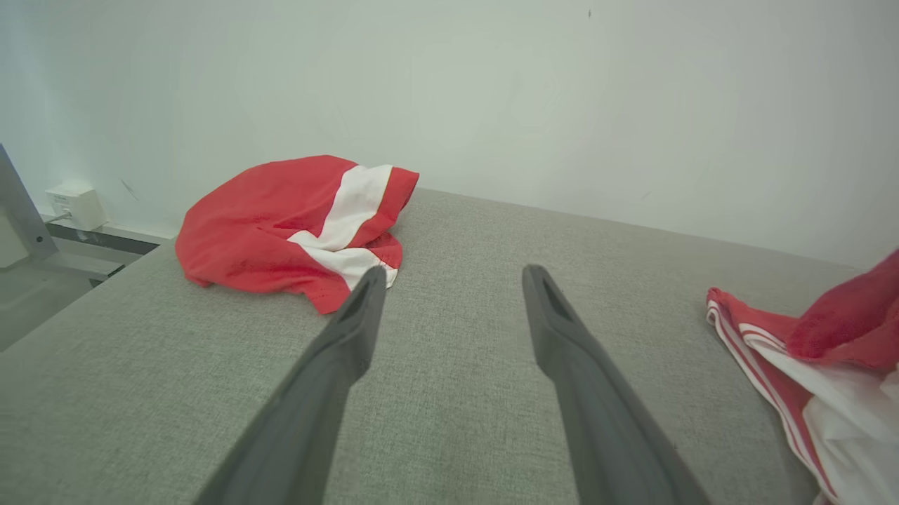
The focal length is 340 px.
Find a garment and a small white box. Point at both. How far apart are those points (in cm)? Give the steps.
Garment: pixel (285, 232), depth ≈ 25.1 cm
Small white box: pixel (73, 195), depth ≈ 68.1 cm
Offset in the image plane ≈ 69.1 cm
Depth offset = 68.1 − 25.1 = 43.0 cm
Straight-line distance = √(offset in the image plane² + depth offset²) = √(69.1² + 43.0²) = 81.4 cm
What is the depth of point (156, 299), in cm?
24.5
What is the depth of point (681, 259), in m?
0.363
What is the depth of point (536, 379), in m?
0.214
